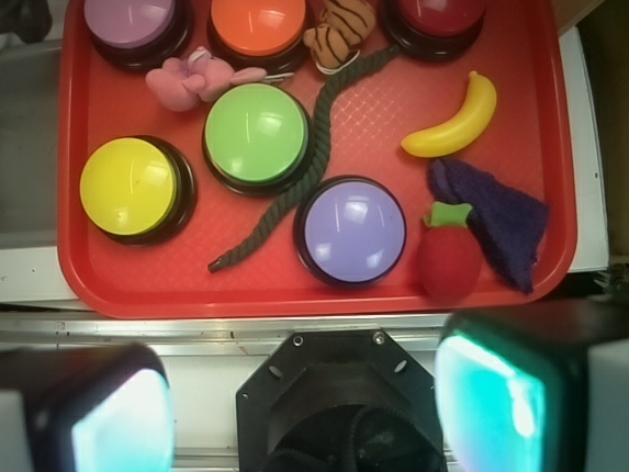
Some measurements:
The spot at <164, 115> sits 12 in from the camera.
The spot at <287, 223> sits 11 in from the camera.
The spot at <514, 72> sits 12 in from the camera.
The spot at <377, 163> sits 12 in from the camera.
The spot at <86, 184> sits 10 in from the camera.
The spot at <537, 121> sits 12 in from the camera.
